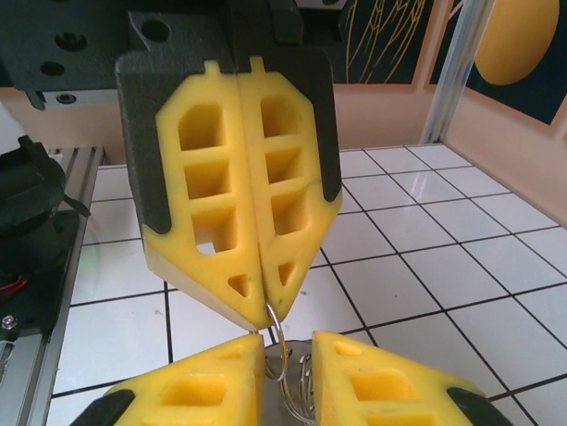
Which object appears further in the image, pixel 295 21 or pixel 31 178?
pixel 31 178

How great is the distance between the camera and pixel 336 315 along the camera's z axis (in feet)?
1.306

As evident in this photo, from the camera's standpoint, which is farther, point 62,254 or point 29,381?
point 62,254

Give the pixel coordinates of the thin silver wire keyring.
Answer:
(295,388)

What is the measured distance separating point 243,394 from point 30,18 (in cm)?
9.2

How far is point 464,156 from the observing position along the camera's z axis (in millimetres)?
784

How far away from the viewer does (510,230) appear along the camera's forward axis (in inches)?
21.95

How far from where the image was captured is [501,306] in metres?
0.426

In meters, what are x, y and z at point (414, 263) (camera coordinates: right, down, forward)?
(0.172, 0.066, 0.479)

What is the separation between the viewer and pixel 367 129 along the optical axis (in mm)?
815

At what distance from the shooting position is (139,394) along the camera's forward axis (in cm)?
6.3

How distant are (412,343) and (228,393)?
0.359m

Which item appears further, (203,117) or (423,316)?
(423,316)

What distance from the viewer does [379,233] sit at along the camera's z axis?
526 millimetres

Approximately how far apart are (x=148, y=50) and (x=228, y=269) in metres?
0.052

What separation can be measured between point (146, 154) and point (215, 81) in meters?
0.023

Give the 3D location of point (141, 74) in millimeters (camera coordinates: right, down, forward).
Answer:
(-30, -29, 78)

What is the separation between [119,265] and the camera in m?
0.433
